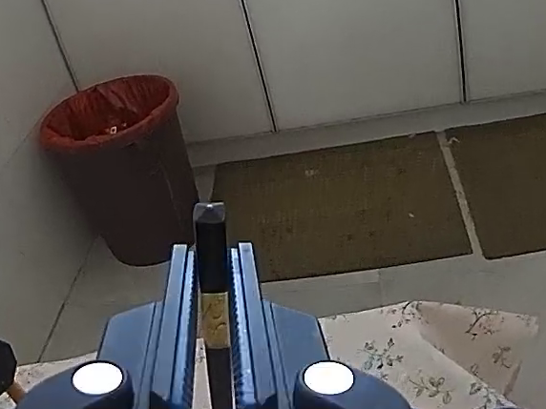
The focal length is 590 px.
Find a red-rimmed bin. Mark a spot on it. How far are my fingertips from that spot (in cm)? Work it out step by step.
Where the fingertips would meet: at (218, 283), depth ≈ 12.9 cm
Red-rimmed bin: at (115, 138), depth ≈ 94.5 cm
Forward = object depth - fingertip depth = 94.5 - 12.9 = 81.6 cm
Right of the fingertips ≈ -16.1 cm
Down from the fingertips ≈ -0.9 cm
Total distance = sqrt(forward^2 + right^2 + down^2) = sqrt(81.6^2 + (-16.1)^2 + (-0.9)^2) = 83.2 cm
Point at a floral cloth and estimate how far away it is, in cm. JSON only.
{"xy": [438, 371], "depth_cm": 45.8}
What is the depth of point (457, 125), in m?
1.200
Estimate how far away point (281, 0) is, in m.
1.084
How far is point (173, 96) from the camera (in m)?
1.027
